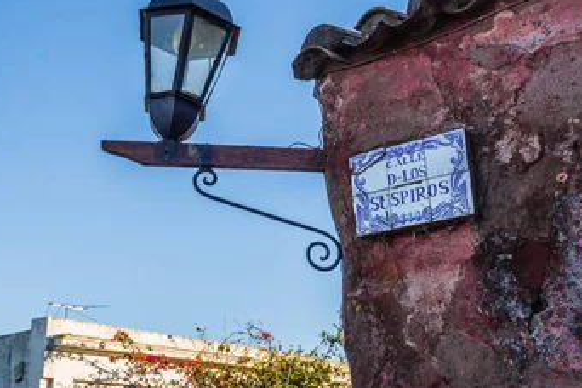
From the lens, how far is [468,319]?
10.9 ft

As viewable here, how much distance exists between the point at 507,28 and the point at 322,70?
3.09 ft

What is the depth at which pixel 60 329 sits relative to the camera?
9424 mm

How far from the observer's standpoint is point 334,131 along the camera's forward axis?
395 centimetres

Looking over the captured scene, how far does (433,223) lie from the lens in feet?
11.4

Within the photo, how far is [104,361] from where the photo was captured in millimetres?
9915

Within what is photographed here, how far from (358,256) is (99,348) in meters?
6.73

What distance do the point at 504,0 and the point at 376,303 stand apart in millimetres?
1381

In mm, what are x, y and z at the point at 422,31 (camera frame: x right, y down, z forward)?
(583, -721, 3730)

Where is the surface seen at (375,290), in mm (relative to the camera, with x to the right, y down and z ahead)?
(362, 415, 3655)

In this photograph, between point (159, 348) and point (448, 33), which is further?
point (159, 348)

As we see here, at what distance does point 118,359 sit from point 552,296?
7733 millimetres

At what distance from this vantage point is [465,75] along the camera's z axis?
3.57 meters

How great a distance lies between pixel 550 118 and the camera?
3.28 metres

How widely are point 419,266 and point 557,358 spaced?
0.68 m

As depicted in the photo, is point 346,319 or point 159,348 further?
point 159,348

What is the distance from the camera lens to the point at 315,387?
1032cm

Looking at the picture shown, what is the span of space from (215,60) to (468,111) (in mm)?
1120

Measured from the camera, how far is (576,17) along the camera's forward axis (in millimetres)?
3301

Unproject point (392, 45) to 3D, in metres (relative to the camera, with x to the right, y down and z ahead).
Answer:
(0.46, -0.68, 3.83)
